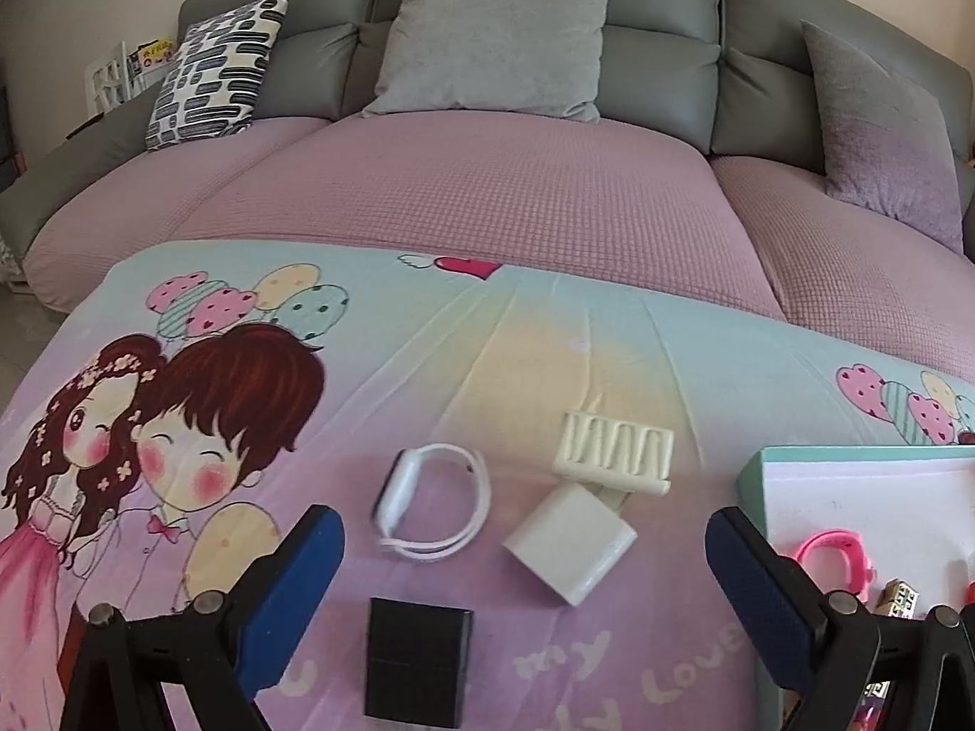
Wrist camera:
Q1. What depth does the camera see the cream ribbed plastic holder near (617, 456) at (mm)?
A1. 178 mm

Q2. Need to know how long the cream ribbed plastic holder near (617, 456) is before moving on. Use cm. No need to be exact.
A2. 5 cm

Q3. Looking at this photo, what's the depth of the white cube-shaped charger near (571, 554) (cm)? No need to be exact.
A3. 17 cm

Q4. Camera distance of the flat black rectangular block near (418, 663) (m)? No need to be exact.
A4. 0.14 m

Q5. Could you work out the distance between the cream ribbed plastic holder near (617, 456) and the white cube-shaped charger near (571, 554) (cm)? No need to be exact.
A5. 4 cm

